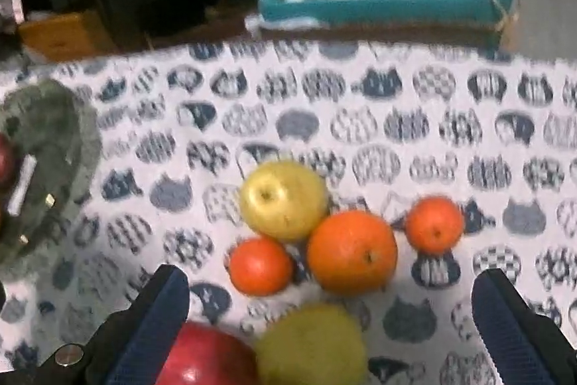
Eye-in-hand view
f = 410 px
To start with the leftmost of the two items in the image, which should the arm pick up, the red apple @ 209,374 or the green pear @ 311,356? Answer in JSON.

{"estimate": "the red apple"}

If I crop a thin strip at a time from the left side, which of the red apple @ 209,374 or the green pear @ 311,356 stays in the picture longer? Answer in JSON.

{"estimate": "the green pear"}

